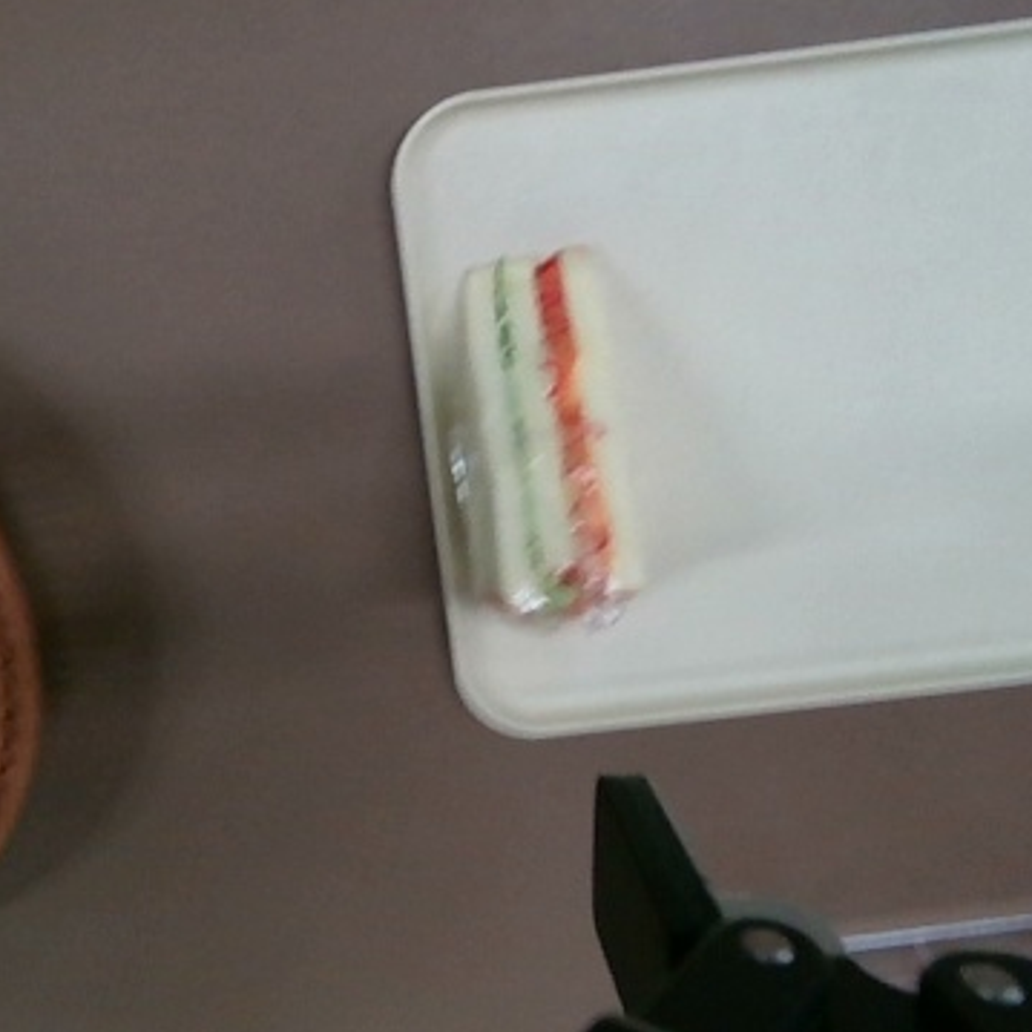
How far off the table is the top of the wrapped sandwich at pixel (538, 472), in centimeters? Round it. Its top is 10 cm up.
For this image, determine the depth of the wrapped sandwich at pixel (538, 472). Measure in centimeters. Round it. About 39 cm from the camera.
